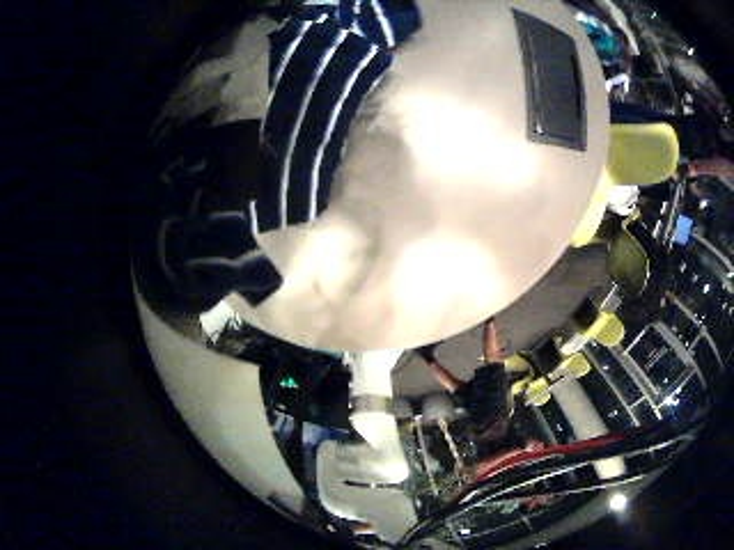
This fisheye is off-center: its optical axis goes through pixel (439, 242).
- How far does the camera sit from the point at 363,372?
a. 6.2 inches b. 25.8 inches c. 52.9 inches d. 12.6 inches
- d. 12.6 inches
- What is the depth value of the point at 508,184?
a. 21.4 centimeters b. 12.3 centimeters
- a. 21.4 centimeters
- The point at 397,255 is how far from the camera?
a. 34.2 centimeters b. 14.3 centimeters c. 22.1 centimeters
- c. 22.1 centimeters
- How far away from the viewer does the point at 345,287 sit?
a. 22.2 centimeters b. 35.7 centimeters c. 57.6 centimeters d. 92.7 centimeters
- a. 22.2 centimeters
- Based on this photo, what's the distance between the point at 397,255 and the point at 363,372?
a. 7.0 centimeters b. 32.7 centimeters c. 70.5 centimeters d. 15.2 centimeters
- b. 32.7 centimeters
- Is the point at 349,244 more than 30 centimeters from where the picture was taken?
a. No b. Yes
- a. No
